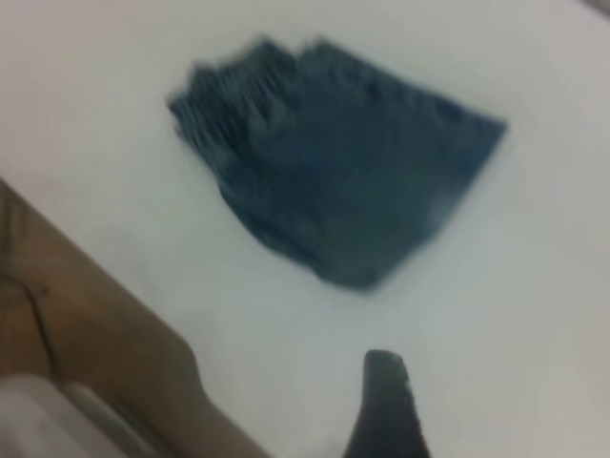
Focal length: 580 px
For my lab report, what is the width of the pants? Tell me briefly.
The pants: about 30.0 cm.
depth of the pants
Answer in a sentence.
I'd say 57.6 cm.
